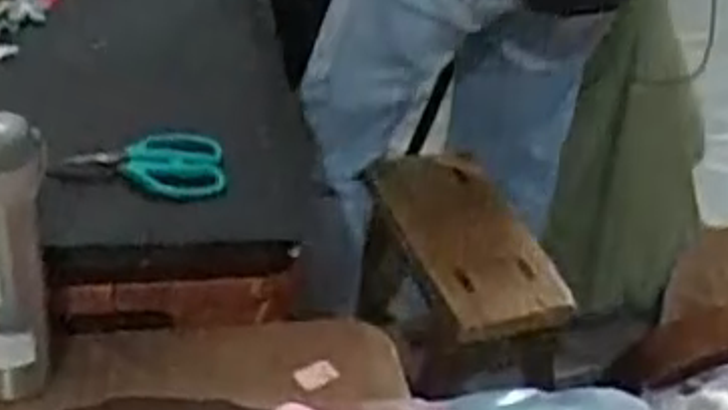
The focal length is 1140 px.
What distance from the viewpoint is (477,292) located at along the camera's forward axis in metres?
1.480

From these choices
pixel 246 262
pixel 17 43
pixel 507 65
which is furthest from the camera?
pixel 507 65

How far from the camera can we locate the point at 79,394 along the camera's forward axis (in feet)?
3.224

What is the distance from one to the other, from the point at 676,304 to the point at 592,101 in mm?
428

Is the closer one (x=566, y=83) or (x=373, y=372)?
(x=373, y=372)

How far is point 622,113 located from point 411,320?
0.575 meters

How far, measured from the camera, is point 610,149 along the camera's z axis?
218.2cm

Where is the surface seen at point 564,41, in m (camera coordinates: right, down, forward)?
(0.295, -0.242, 1.681)

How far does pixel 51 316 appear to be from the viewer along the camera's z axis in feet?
3.266

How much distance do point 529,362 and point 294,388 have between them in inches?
49.62

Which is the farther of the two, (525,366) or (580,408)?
(525,366)

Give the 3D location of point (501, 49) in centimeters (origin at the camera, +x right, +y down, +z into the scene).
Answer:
(19.8, -22.4, 163.8)

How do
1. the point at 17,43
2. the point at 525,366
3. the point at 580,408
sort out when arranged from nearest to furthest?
the point at 580,408
the point at 17,43
the point at 525,366

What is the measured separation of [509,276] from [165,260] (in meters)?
0.608

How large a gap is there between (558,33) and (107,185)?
0.809 meters

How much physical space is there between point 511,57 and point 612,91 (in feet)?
1.699

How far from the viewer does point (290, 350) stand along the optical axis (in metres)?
1.041

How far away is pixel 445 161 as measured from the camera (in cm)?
178.6

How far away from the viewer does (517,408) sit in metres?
0.907

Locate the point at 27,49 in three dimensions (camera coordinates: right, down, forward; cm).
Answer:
(-37.1, -17.2, 126.0)

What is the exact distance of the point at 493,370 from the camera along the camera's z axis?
2.206m

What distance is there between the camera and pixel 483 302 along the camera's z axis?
148.8 centimetres
